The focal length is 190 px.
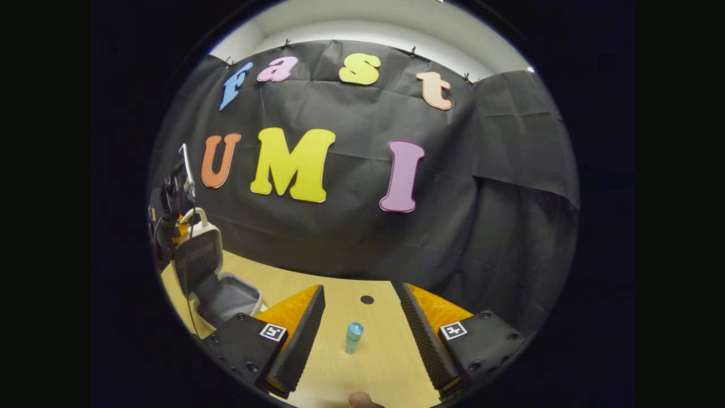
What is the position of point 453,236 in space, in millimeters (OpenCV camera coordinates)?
(494, 86, 876)

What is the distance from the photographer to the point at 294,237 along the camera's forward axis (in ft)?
2.522

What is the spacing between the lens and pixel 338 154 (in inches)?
27.79

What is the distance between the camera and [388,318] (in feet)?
1.950

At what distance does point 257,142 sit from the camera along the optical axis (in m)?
0.668

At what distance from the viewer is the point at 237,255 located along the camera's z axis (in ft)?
2.488

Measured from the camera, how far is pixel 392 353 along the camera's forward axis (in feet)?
1.352

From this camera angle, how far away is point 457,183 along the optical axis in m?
0.843

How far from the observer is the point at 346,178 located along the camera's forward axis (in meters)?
0.733

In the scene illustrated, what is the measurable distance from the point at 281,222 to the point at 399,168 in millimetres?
555

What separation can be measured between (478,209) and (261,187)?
108.2 cm

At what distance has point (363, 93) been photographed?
2.147 feet

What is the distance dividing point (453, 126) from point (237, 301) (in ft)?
4.090

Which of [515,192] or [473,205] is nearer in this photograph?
[515,192]

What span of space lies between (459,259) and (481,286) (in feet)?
0.763

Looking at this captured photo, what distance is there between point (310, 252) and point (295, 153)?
0.483 meters

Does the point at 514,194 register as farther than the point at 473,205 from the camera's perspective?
No

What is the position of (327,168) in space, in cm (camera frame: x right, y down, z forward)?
(-12.5, -23.9, 71.0)

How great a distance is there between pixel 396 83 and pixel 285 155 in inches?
26.40

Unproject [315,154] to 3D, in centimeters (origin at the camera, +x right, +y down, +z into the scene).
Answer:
(-17.3, -30.2, 69.1)
